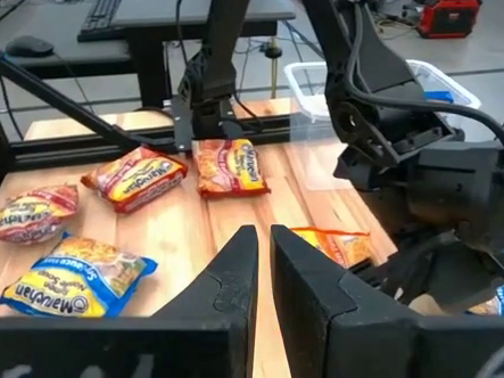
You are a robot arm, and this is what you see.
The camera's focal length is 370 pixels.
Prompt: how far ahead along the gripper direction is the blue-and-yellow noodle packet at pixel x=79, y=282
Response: 24.4 cm

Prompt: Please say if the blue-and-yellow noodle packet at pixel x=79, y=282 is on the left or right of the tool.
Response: left

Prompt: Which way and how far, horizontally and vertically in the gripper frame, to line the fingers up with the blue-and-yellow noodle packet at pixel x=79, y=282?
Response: 17.9 cm to the left; 20.0 cm down

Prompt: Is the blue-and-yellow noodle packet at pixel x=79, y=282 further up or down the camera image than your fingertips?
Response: down

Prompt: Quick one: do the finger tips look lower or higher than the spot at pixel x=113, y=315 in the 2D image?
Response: higher

